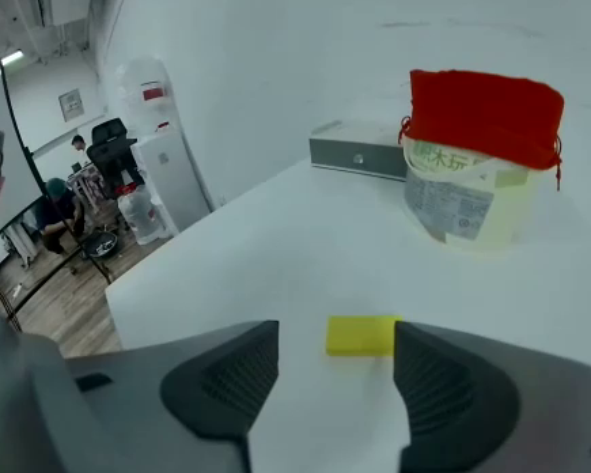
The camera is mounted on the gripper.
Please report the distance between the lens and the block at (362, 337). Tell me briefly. Somewhere near 14.1 cm.
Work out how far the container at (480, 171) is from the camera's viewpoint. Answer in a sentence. Its depth is about 13.5 cm.
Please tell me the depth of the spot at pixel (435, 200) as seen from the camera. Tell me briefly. Approximately 18.9 cm.
